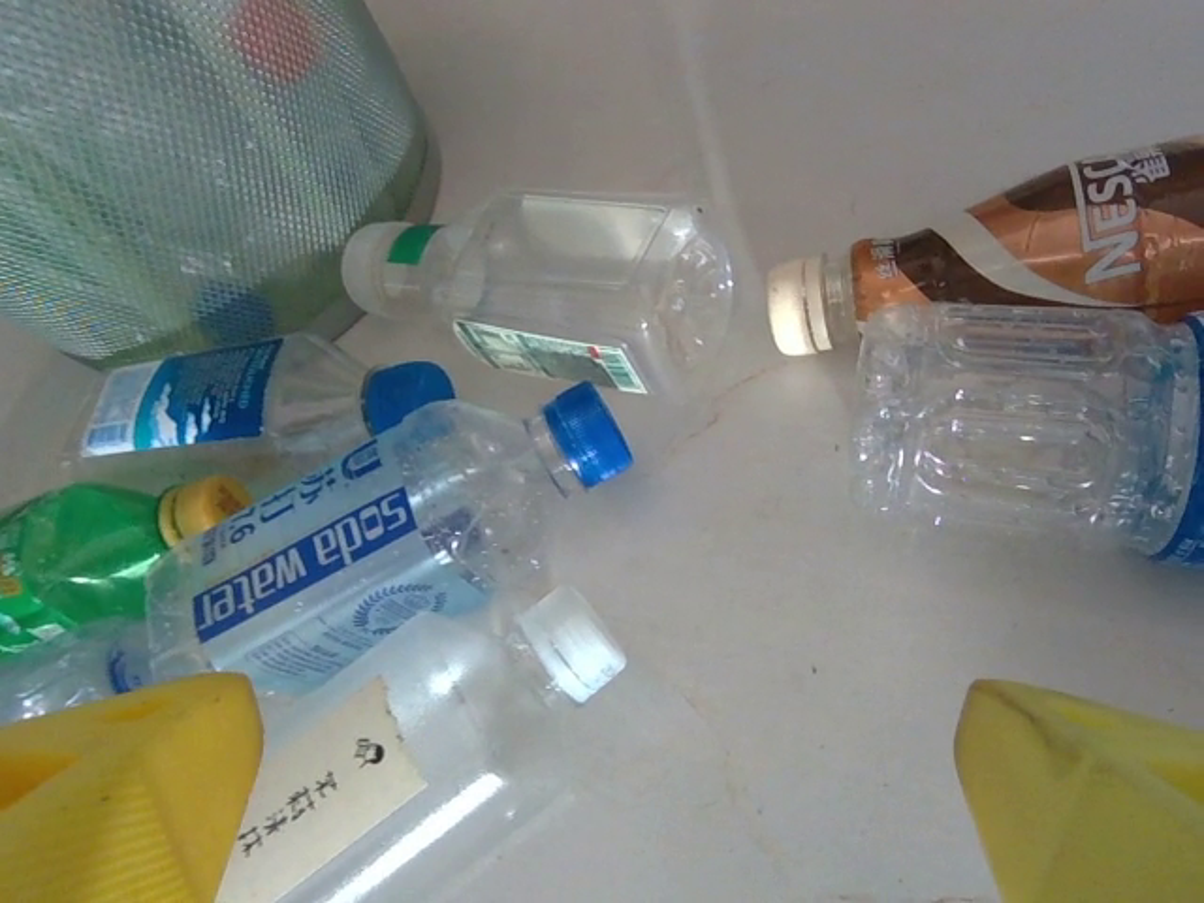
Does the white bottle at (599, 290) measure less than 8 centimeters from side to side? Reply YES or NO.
YES
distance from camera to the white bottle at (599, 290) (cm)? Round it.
23 centimeters
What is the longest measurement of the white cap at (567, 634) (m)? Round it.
0.03 meters
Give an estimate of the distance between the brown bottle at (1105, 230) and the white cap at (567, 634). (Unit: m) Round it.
0.18 meters
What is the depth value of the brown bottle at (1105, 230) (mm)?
194 millimeters
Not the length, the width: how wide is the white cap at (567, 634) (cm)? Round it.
2 centimeters
